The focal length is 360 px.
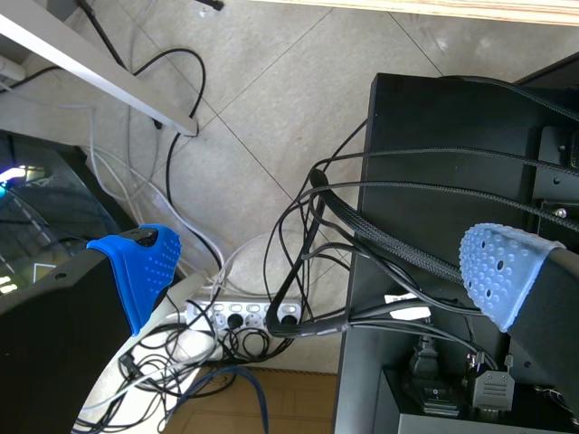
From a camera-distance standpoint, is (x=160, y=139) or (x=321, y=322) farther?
(x=160, y=139)

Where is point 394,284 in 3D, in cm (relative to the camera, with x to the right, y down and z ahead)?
(10.1, 5.9, 34.9)

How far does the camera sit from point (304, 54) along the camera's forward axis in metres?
0.819

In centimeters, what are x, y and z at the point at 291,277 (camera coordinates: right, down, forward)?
(-0.1, 9.8, 66.6)

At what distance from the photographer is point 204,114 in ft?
2.766

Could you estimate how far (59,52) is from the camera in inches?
13.97

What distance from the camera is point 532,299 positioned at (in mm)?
81

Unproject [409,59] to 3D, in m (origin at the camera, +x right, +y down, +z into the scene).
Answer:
(0.268, -0.380, 0.809)

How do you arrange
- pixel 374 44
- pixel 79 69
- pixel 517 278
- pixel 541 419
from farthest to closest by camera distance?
pixel 374 44 > pixel 79 69 > pixel 541 419 > pixel 517 278

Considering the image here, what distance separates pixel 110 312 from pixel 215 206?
791mm

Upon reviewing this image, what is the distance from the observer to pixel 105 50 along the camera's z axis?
823 millimetres

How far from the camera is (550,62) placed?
0.793 metres

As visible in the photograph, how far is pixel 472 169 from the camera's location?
0.339 meters

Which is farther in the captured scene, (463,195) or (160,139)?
(160,139)

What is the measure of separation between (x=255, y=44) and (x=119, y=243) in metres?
0.850

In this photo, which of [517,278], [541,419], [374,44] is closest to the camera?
[517,278]

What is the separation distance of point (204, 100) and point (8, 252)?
50.7 centimetres

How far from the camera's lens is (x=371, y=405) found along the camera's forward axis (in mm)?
368

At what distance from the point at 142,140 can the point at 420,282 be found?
75.2 centimetres

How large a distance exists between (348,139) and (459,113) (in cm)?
48.8

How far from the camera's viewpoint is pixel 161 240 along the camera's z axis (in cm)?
10.3

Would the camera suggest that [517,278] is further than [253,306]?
No

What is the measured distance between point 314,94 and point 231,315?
553 millimetres
